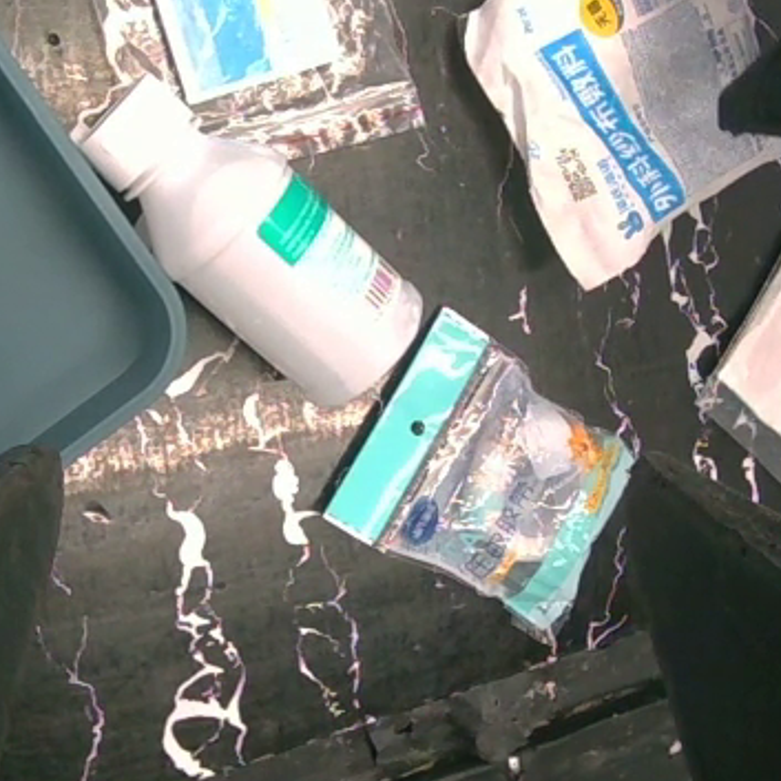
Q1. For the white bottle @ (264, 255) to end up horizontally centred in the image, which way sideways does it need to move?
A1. right

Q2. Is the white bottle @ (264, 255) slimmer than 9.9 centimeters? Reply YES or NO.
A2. YES

